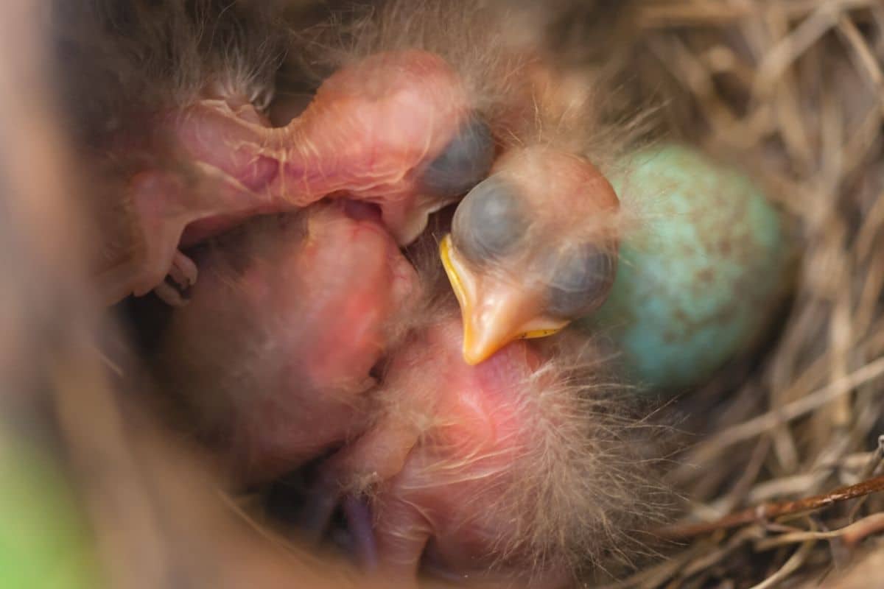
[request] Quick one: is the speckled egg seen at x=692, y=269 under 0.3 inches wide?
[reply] No.
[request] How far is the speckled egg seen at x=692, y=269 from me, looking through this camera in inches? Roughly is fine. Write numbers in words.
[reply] Five inches.
